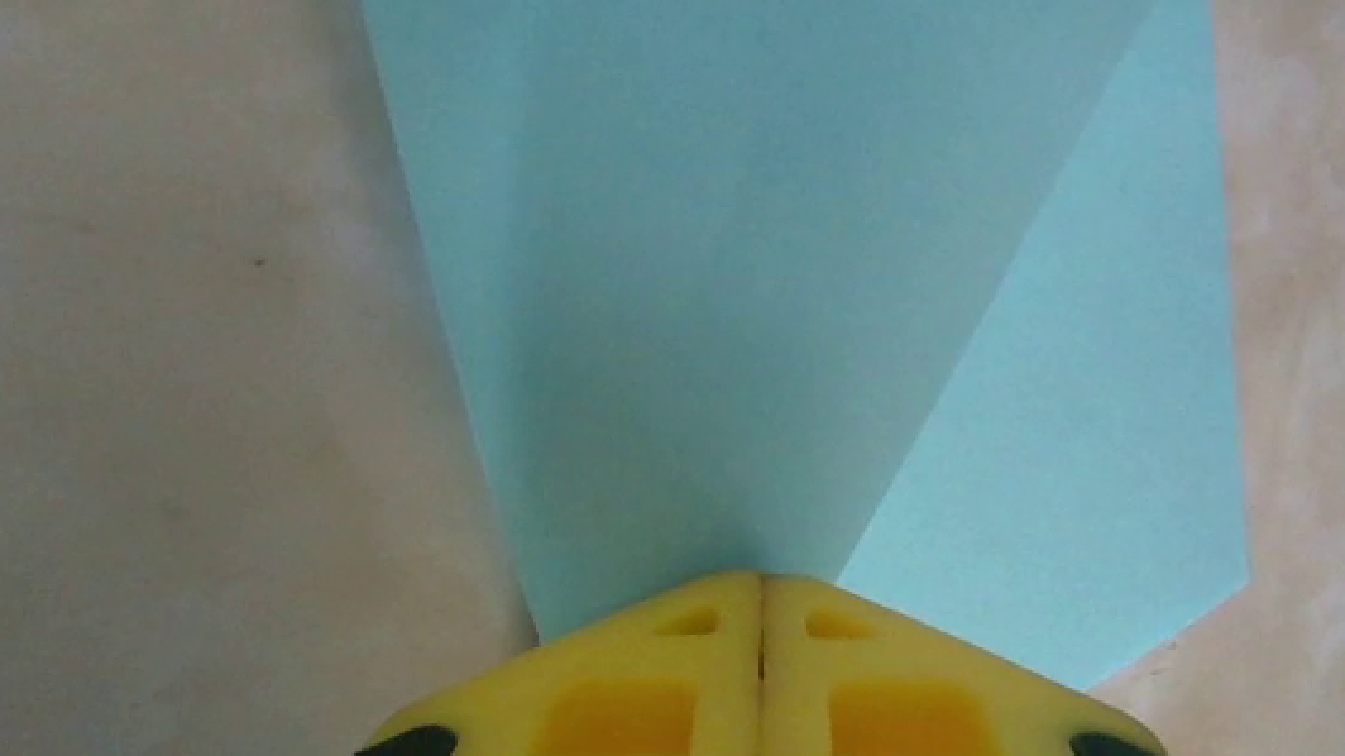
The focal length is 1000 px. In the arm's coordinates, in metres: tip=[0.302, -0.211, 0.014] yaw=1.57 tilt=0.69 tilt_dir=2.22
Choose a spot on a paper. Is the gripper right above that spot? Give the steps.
Paper: at (739, 97)
Going straight down, the gripper lands at: (749, 617)
Error right in the image ≈ -0.003 m
Error up in the image ≈ 0.050 m
Image right, in the arm's axes = (cos(yaw), sin(yaw)) = (cos(1.57), sin(1.57)) = (0.001, 1.000)
Image up, in the arm's axes = (-sin(yaw), cos(yaw)) = (-1.000, 0.001)
Move = error right × image right + error up × image up = -0.003 × (0.001, 1.000) + 0.050 × (-1.000, 0.001) = (-0.050, -0.003) m
New position = tip + move = (0.302, -0.211) + (-0.050, -0.003) = (0.252, -0.214) m
Length of the move = √((-0.050)² + (-0.003)²) = 0.050 m
Lined up (within 0.02 m)? 0.050 ≥ 0.02, so no
